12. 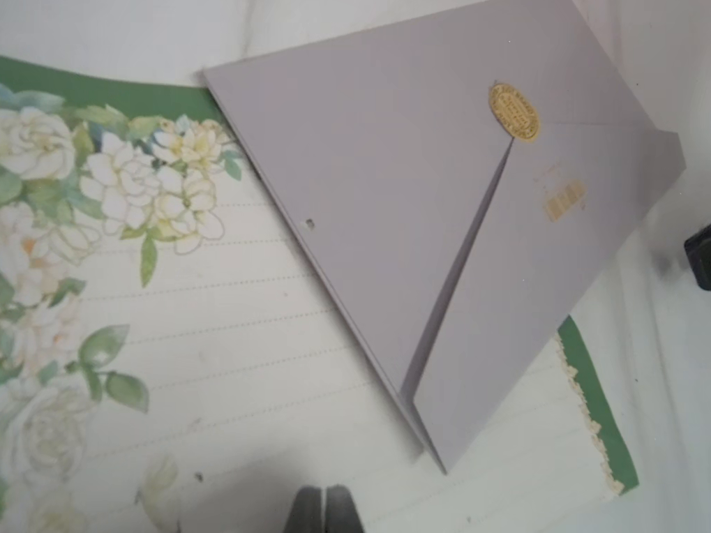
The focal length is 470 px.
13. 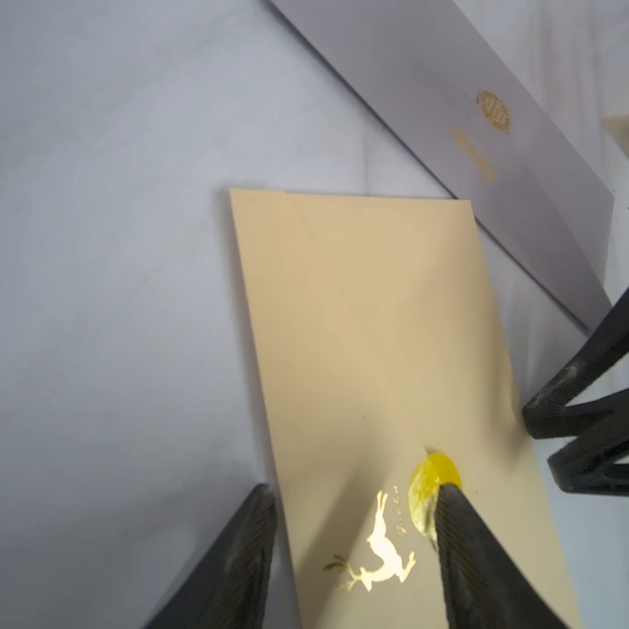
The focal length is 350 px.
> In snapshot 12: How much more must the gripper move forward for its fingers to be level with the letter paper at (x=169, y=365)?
1.4 centimetres.
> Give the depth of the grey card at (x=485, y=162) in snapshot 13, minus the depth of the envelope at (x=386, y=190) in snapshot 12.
4.3 centimetres.
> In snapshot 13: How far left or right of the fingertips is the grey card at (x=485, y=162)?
Right: 6.6 centimetres.
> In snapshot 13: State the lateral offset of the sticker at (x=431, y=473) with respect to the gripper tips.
Right: 2.6 centimetres.
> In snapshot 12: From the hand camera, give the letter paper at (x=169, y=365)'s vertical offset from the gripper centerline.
Up: 2.5 centimetres.
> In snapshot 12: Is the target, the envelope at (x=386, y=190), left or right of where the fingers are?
Right.
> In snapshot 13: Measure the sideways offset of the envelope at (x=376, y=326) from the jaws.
Right: 0.6 centimetres.
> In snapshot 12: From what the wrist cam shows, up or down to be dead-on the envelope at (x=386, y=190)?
Up.
